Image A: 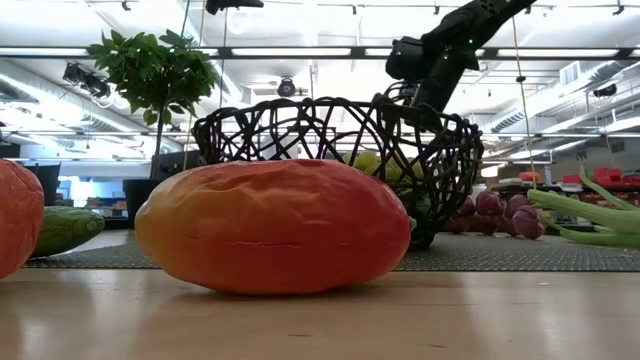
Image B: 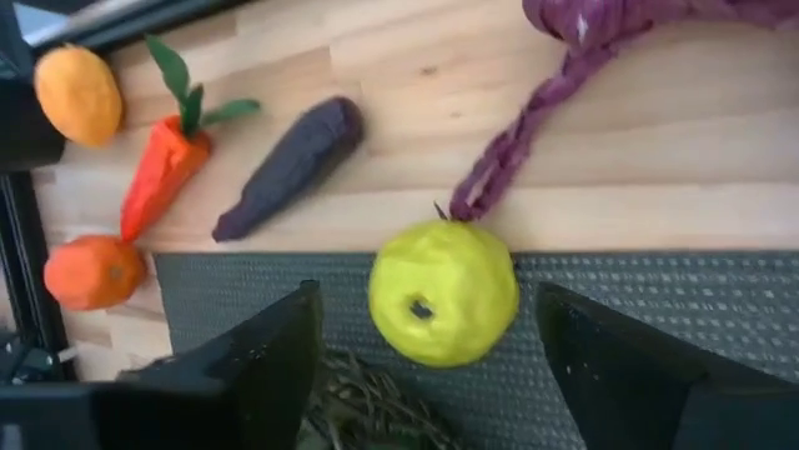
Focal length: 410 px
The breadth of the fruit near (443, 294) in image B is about 76 mm.
